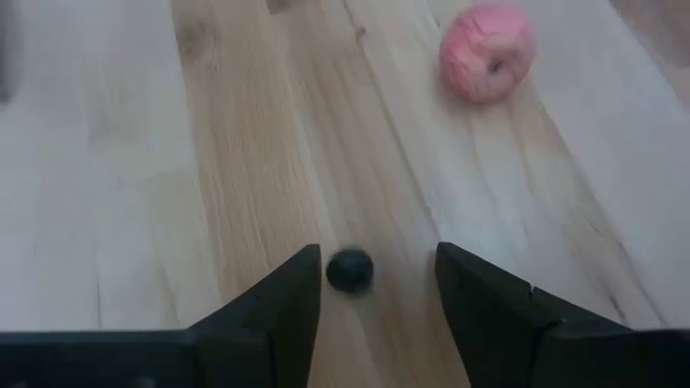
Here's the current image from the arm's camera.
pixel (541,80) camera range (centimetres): 13
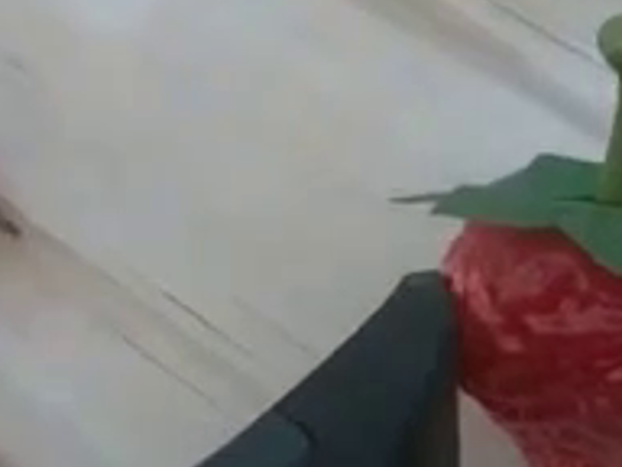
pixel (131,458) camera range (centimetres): 14
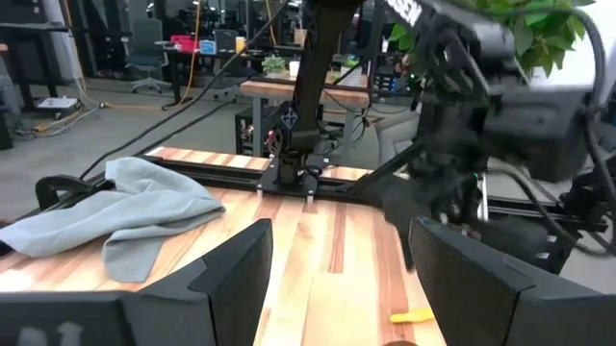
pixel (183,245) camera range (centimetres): 50
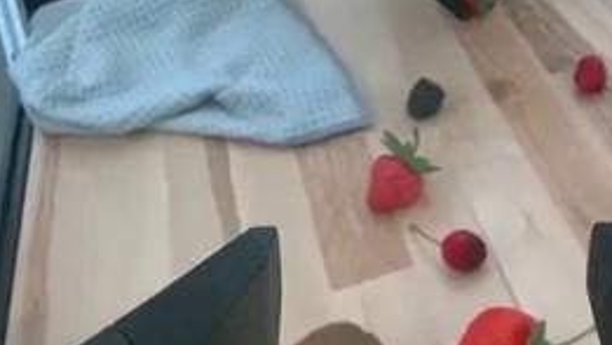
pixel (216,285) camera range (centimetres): 9
